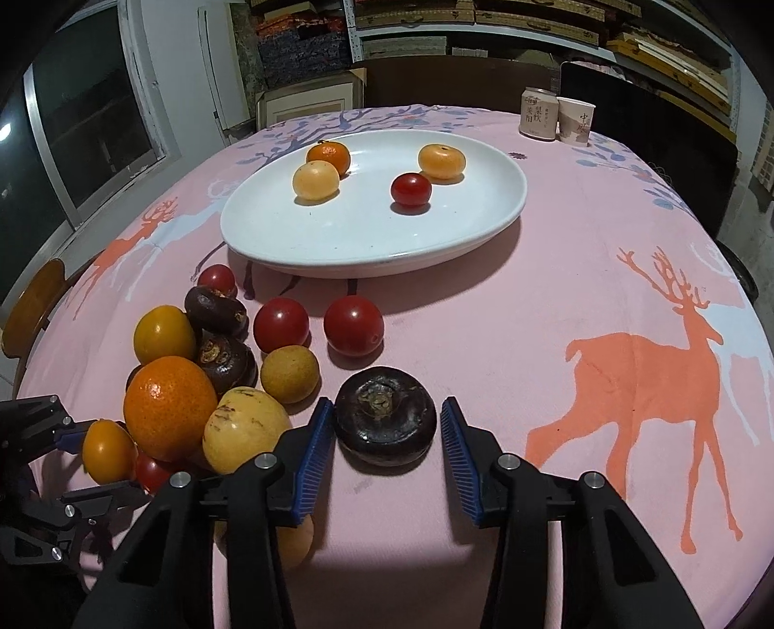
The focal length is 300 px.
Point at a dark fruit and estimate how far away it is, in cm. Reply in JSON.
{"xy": [386, 422], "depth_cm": 10.8}
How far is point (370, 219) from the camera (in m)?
0.22
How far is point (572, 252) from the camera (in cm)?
18.8
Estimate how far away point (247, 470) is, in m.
0.07
